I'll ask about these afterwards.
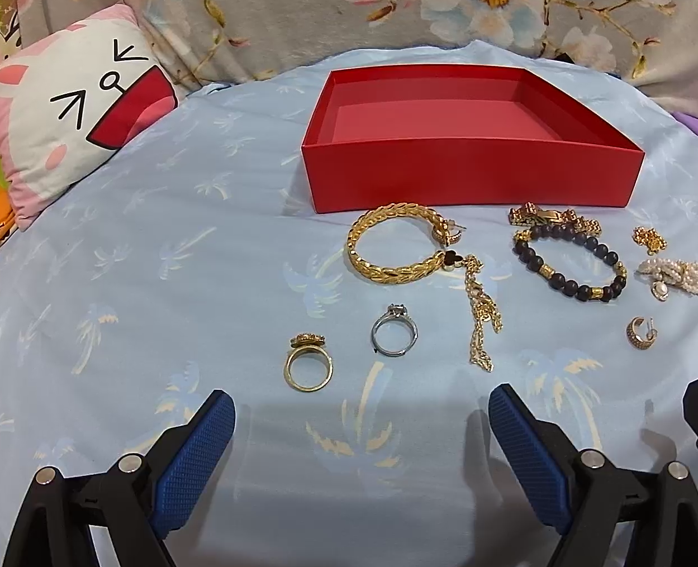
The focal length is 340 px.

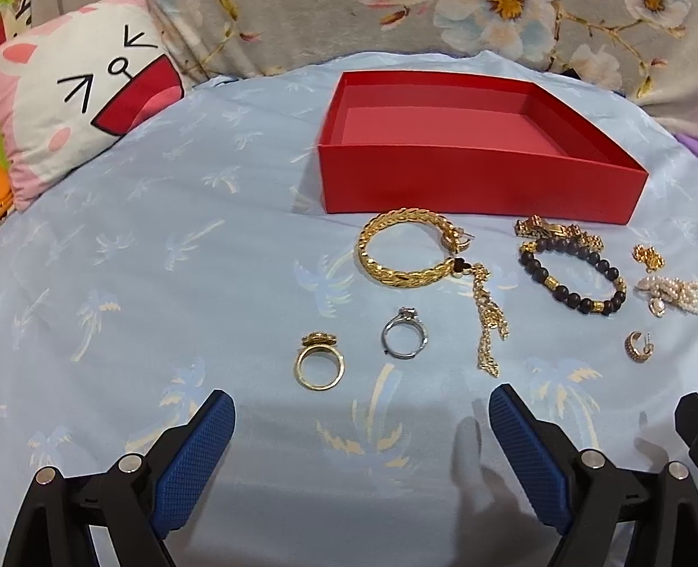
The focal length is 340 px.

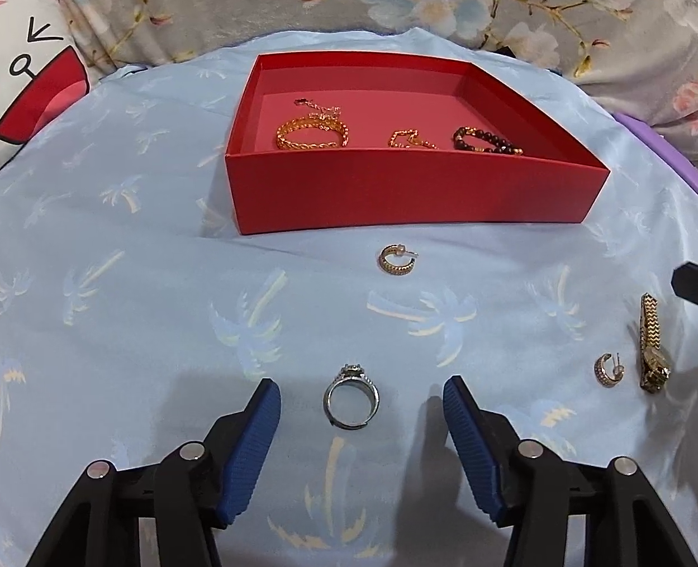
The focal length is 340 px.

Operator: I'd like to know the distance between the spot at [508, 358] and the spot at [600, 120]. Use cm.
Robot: 54.9 centimeters
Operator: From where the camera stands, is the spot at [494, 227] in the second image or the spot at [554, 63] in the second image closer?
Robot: the spot at [494, 227] in the second image
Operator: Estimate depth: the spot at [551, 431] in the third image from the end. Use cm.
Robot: 7.6 centimeters
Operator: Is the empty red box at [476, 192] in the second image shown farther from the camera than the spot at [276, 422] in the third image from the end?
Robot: yes
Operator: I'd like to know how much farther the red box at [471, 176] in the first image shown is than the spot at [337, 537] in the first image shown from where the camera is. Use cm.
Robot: 10.2 centimeters
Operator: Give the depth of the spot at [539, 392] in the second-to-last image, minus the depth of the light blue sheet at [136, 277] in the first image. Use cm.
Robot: -8.0 centimeters
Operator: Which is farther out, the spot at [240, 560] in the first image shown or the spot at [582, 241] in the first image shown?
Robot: the spot at [582, 241] in the first image shown
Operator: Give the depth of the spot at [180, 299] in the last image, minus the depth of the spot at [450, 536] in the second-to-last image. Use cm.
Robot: 5.9 centimeters
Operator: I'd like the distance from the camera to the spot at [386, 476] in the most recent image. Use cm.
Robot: 10.7 centimeters
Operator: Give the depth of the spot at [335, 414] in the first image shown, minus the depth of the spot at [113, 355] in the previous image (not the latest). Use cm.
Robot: -2.5 centimeters
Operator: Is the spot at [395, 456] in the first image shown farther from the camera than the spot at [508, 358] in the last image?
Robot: no
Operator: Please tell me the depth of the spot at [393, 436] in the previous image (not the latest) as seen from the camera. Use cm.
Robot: 12.2 centimeters
